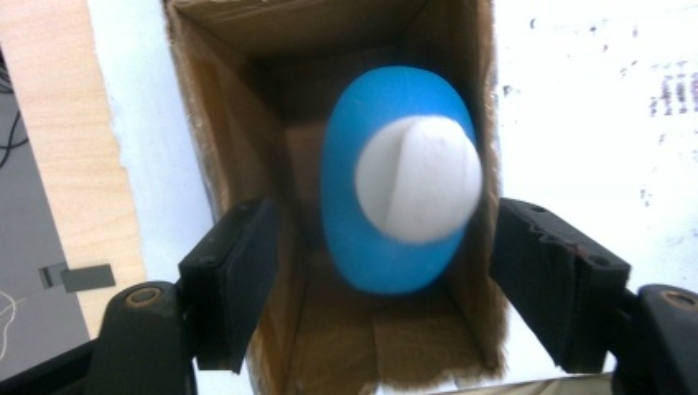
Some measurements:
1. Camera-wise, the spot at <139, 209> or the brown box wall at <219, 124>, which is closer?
brown box wall at <219, 124>
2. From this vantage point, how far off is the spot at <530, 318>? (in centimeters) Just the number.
8.2
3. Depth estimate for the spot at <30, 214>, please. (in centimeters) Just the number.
84.6
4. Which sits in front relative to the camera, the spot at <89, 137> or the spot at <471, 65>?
spot at <471, 65>
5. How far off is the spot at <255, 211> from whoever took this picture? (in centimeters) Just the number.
9.3
